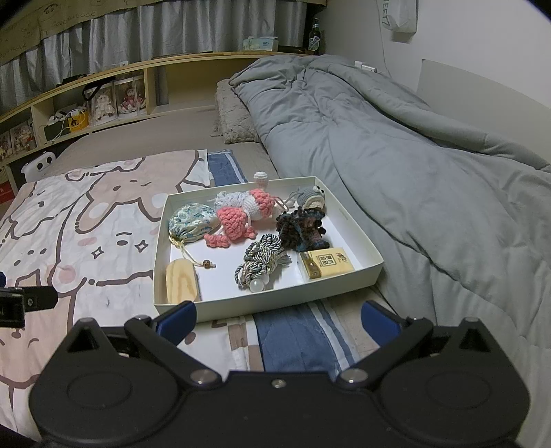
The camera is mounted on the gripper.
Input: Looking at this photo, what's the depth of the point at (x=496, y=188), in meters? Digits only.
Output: 0.370
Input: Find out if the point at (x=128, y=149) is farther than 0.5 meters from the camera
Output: yes
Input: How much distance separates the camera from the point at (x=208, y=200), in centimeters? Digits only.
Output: 49.4
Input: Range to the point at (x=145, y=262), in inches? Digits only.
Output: 15.4
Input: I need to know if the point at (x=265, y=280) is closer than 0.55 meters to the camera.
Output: yes
